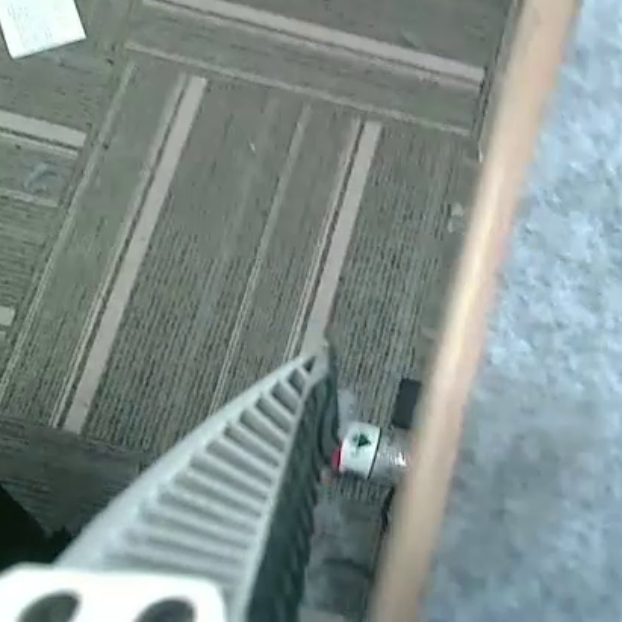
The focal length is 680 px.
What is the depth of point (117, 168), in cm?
90.2
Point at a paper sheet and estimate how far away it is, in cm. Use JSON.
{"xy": [38, 17], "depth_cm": 94.2}
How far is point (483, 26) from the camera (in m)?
0.994
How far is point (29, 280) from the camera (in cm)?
86.4
